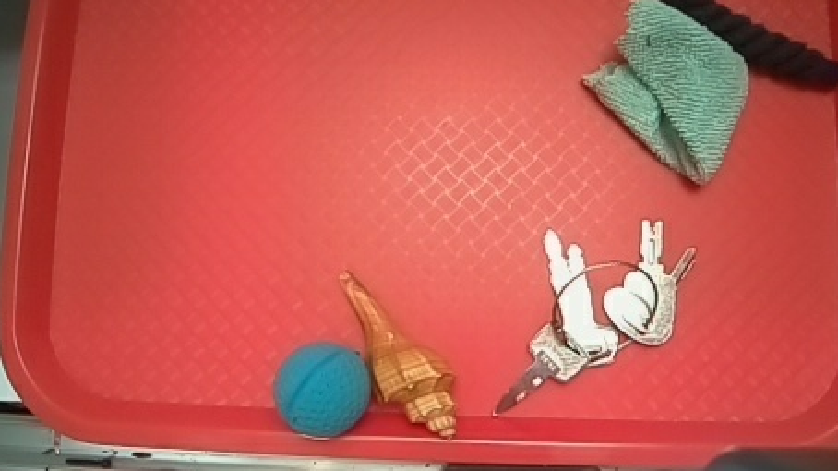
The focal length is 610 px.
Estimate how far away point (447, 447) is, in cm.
27.1
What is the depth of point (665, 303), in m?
0.289
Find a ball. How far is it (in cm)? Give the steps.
Position in the image: (323, 381)
Edge pixels: (274, 390), (370, 390)
Size in pixels = 370 - 274 = 96 px
Physical size ≈ 4.2 cm
Depth = focal length · physical size / size in pixels = 610 · 4.2 / 96 = 26.7 cm
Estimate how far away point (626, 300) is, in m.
0.289
